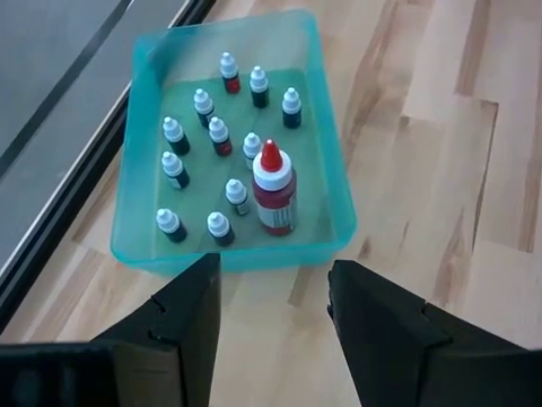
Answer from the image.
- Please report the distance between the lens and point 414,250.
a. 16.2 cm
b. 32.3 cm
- b
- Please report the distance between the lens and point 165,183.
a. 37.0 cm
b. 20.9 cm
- a
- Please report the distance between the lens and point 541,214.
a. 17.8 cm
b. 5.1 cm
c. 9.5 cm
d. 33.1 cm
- d
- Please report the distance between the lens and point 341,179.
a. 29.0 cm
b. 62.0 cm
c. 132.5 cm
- a
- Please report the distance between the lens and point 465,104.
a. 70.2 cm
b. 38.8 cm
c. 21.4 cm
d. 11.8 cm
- b
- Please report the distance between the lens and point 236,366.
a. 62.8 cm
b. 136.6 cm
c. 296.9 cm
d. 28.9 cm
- d
